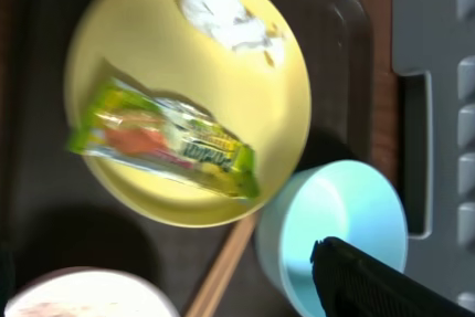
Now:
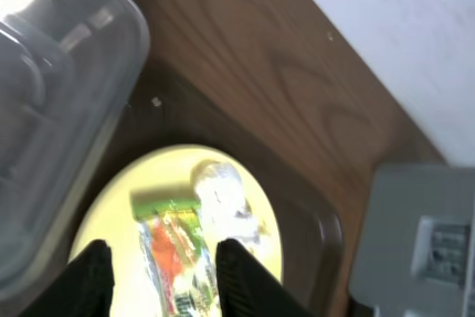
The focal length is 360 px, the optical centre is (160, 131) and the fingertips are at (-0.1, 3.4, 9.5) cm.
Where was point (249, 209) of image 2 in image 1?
[249, 14]
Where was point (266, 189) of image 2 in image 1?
out of view
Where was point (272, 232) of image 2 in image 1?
[285, 34]
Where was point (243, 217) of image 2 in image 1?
[243, 22]
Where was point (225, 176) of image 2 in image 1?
out of view
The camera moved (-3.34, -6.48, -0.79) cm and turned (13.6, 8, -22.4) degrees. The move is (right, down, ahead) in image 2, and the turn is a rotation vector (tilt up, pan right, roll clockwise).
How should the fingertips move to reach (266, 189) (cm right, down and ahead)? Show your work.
Same point in image 1: out of view, so can't triangulate
Depth by eye ≈ 33.3 cm
Right of the camera = (x - centre x) * depth / focal length = (266 - 160) * 33.3 / 360 = 9.8 cm
Down from the camera = (y - centre y) * depth / focal length = (189 - 131) * 33.3 / 360 = 5.4 cm
Offset = (right, down, depth) - fingertips = (9.8, 5.4, 33.3) - (-0.1, 3.4, 9.5) = (9.9, 2.0, 23.8) cm
Between the fingers? no
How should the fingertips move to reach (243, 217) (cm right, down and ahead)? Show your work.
Same point in image 1: (243, 22)
Lens distortion: small
Without the rotation = (243, 22) rotated by (-13.6, -8, 22.4) degrees = (208, 138)
Parallax in y = 138 - 217 = -79 px
Pixels from centre = 138 - 131 = 7 px
Depth = (focal length * move down - pixels from centre * move ahead) / parallax = (360 * (-6.48) - 7 * (-0.79)) / (-79) = (-2332.8 - (-5.53)) / (-79) = -2327.27 / (-79) = 29.5 cm
Right of the camera = (x - centre x) * depth / focal length = (243 - 160) * 29.5 / 360 = 6.8 cm
Down from the camera = (y - centre y) * depth / focal length = (217 - 131) * 29.5 / 360 = 7.0 cm
Offset = (right, down, depth) - fingertips = (6.8, 7.0, 29.5) - (-0.1, 3.4, 9.5) = (6.9, 3.6, 20.0) cm
Between the fingers? no
